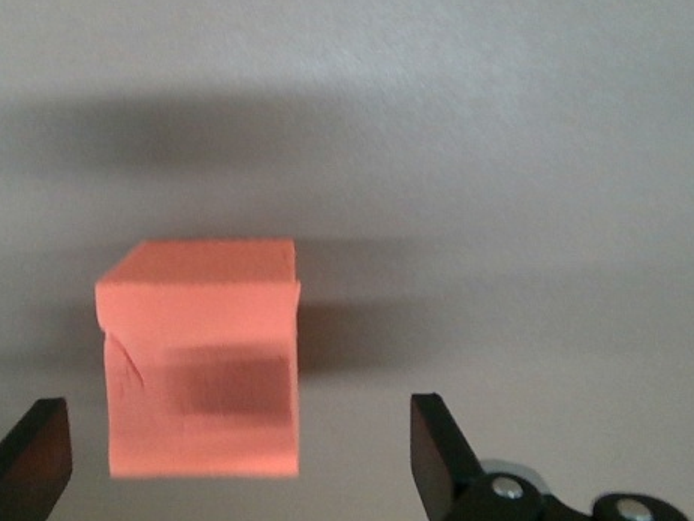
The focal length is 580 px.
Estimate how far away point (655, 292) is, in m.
0.223
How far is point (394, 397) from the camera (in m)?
0.232
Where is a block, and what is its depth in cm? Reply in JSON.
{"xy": [197, 314], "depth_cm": 17.7}
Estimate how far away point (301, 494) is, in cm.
23.9
